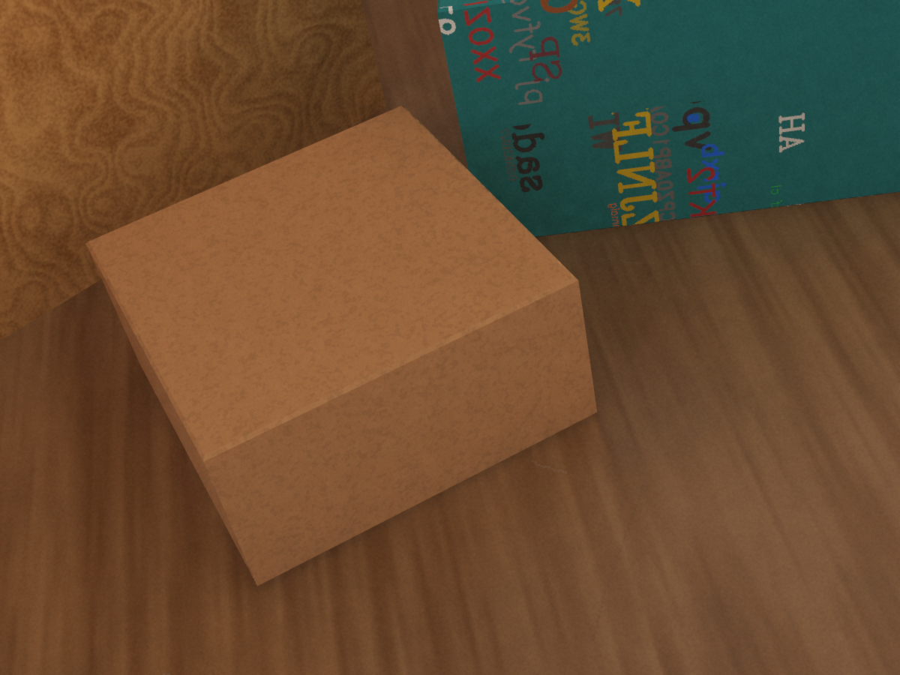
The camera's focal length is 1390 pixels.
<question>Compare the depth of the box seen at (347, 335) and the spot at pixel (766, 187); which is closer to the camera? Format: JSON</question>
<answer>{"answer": "box seen at (347, 335)"}</answer>
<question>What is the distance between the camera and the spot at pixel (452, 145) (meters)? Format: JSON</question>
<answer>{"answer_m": 0.429}</answer>
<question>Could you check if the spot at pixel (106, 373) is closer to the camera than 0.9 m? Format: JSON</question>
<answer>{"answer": true}</answer>
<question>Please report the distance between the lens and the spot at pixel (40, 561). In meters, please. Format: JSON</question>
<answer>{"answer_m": 0.332}</answer>
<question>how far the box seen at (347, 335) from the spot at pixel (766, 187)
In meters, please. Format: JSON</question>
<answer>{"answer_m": 0.135}</answer>
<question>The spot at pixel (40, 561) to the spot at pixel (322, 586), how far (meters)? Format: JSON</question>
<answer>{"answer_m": 0.072}</answer>
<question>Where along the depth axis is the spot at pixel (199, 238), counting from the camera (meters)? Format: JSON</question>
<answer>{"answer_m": 0.341}</answer>
